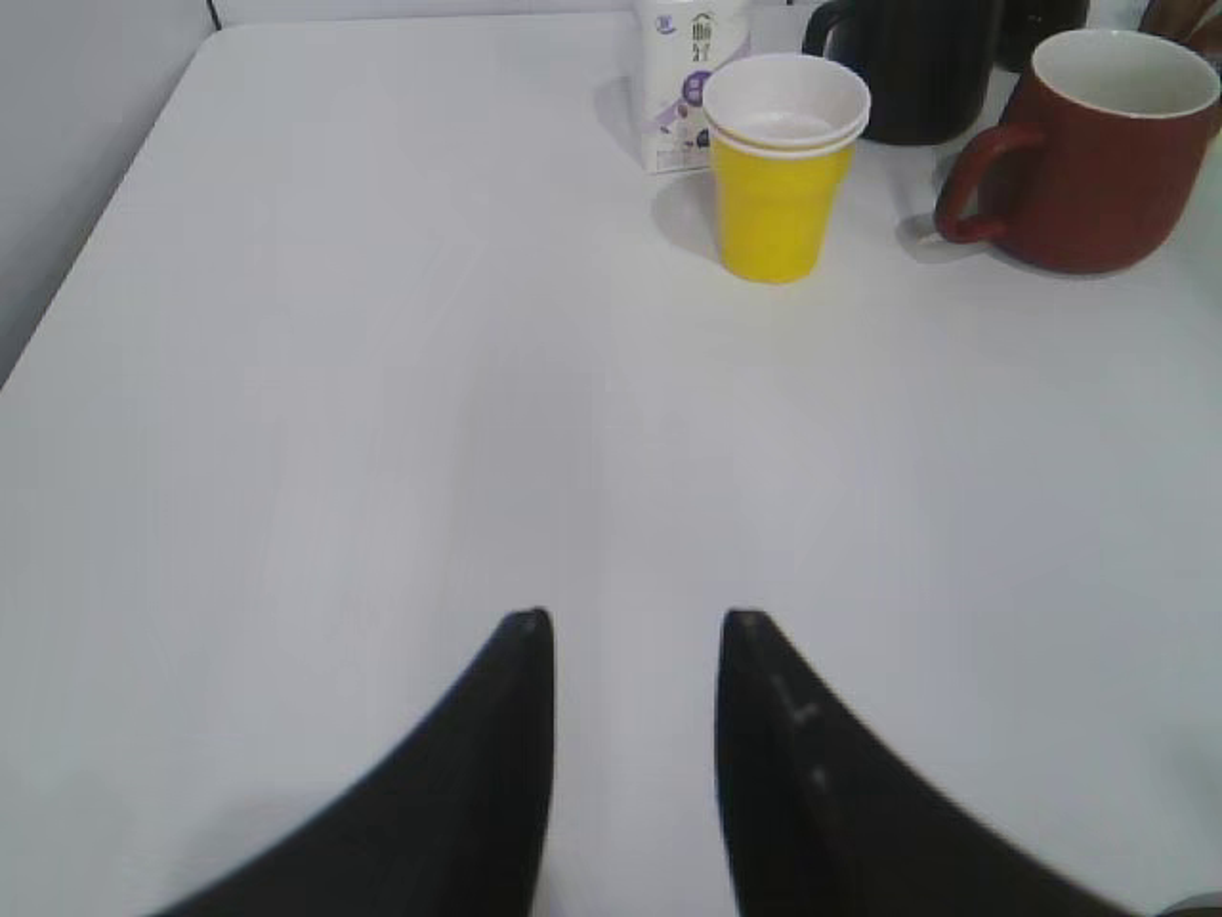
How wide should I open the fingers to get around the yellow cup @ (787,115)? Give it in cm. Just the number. 5.7
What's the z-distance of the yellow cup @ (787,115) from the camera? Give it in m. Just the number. 0.437
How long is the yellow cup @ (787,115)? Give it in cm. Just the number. 10.0
